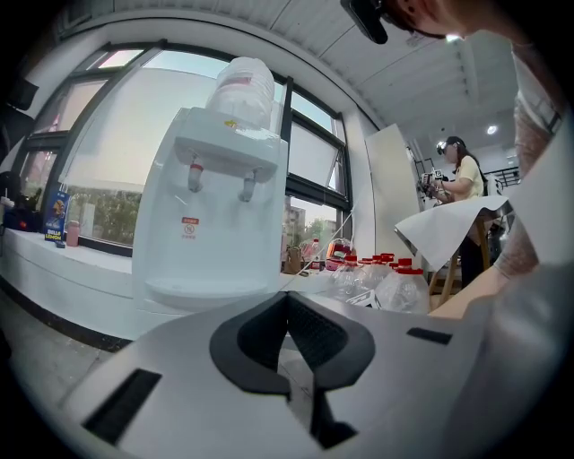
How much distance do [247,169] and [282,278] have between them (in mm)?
546

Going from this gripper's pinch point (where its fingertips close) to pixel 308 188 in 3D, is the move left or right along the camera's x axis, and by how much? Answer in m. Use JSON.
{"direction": "right", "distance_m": 0.177}

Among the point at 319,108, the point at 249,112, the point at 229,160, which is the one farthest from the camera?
the point at 319,108

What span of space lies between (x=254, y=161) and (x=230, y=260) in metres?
0.224

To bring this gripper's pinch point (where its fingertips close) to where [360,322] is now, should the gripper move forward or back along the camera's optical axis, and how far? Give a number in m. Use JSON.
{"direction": "back", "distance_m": 0.062}

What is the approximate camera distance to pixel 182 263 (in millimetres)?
222

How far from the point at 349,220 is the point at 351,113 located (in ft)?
5.141

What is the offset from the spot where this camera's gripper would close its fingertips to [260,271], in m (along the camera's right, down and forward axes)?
(-0.066, 0.047, 0.184)

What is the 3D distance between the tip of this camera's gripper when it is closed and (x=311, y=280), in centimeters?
63.1

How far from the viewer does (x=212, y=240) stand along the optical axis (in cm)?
25.9

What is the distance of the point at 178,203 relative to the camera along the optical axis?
0.747 ft

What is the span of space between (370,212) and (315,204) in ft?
1.884

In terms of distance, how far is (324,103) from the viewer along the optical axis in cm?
151.9

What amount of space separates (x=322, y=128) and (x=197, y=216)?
5.446 ft

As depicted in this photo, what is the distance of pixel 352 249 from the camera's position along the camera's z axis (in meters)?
1.017

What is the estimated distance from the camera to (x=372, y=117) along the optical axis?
166.5 centimetres

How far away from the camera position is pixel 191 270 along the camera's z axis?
0.229 metres

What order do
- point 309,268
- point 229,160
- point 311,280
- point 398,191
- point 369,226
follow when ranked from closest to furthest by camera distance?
point 229,160 < point 311,280 < point 309,268 < point 398,191 < point 369,226

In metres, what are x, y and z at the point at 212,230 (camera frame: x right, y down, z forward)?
(-0.154, 0.009, 0.261)

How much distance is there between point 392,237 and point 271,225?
122.5cm

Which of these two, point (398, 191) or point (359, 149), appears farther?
point (359, 149)

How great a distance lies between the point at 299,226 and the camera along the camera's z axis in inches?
50.07

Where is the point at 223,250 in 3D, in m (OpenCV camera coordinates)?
(-0.131, 0.050, 0.267)

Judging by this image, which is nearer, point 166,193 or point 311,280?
point 166,193

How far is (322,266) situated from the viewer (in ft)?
3.534

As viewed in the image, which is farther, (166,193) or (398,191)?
(398,191)

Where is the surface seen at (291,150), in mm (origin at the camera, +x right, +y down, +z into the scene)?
(44, -717, 1164)
